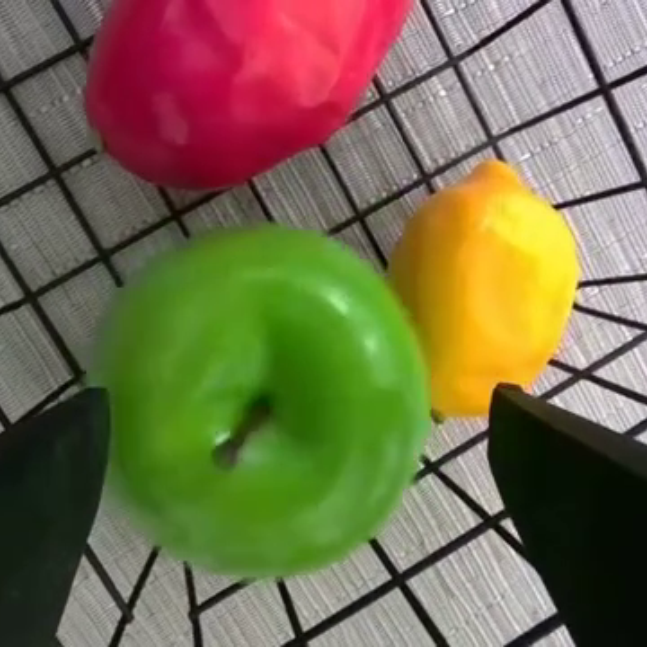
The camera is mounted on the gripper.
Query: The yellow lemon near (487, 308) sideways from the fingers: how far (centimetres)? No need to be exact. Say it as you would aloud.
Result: right five centimetres
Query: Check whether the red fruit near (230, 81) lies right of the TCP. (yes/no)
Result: no
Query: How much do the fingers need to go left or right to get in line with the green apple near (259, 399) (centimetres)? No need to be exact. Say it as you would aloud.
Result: left one centimetre
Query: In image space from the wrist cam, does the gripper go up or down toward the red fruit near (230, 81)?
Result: up
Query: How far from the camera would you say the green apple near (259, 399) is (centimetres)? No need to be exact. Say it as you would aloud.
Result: twelve centimetres
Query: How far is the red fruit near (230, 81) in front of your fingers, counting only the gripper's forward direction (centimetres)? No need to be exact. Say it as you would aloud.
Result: five centimetres
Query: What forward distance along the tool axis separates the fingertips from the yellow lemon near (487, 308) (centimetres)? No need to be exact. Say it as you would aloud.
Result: five centimetres
